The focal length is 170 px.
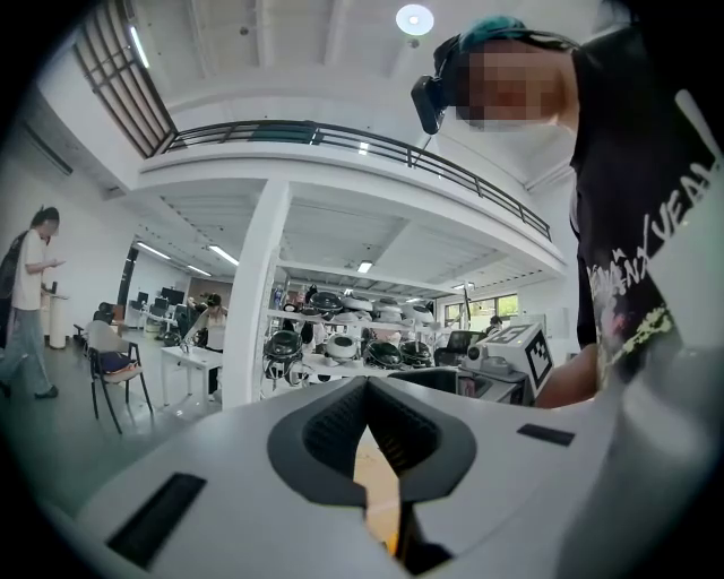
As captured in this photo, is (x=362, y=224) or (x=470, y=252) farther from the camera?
(x=470, y=252)

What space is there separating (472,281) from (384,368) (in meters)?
4.263

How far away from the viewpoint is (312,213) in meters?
2.238

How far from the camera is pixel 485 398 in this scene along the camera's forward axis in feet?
0.417

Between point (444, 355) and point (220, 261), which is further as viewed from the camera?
point (220, 261)

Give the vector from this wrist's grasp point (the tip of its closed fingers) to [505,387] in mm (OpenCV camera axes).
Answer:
(136, 45, 23)

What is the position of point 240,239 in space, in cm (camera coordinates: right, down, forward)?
(-248.6, -106.0, 291.7)

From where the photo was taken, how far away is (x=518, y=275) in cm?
361.6

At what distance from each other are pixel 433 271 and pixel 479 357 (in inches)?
162.56

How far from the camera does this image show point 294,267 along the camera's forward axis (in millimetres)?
1387

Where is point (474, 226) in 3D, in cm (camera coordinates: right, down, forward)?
(134.2, -79.8, 181.0)

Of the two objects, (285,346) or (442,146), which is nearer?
(285,346)

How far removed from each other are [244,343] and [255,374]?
0.289m

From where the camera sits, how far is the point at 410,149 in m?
2.029

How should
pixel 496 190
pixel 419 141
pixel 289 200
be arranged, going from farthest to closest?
pixel 419 141, pixel 496 190, pixel 289 200

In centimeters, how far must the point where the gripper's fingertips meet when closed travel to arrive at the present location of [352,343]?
160.0

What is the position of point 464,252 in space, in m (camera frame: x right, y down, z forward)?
(1.872, -0.737, 2.913)

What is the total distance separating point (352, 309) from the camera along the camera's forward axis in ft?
5.296

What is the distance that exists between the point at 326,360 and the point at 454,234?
2.499m

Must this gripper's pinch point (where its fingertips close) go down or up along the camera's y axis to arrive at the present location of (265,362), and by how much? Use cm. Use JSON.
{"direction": "down", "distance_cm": 50.5}

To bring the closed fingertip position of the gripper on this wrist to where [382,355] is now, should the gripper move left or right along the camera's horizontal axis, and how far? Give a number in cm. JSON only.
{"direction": "right", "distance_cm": 16.8}

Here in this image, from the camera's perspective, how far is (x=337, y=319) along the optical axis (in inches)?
54.11

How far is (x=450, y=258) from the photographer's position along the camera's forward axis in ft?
10.522

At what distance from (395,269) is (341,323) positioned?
2.975 meters

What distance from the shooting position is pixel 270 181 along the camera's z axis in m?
1.331

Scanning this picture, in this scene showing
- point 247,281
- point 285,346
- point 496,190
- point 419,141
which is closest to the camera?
point 247,281

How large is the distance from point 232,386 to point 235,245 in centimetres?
336.4
